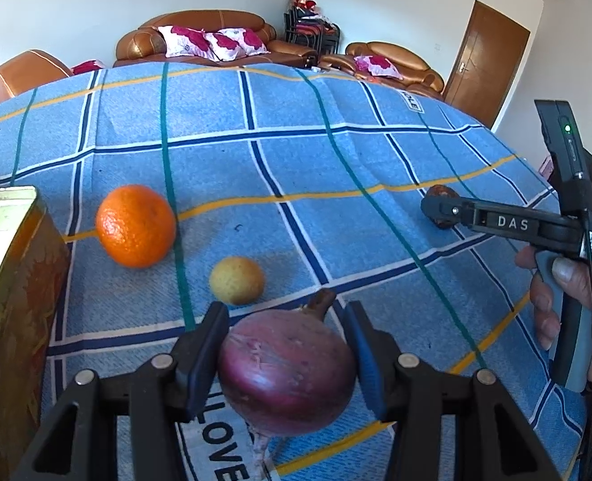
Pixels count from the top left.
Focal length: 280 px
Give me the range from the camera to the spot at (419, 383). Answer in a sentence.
The spot at (419, 383) sits 6.6 cm from the camera.
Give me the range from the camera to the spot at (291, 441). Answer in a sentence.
The spot at (291, 441) sits 9.7 cm from the camera.
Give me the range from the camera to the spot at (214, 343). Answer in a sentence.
The spot at (214, 343) sits 8.9 cm from the camera.
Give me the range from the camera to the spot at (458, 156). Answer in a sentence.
The spot at (458, 156) sits 31.0 cm from the camera.
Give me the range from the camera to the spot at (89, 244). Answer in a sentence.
The spot at (89, 244) sits 14.1 cm from the camera.
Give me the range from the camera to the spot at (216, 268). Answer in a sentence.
The spot at (216, 268) sits 13.3 cm from the camera.
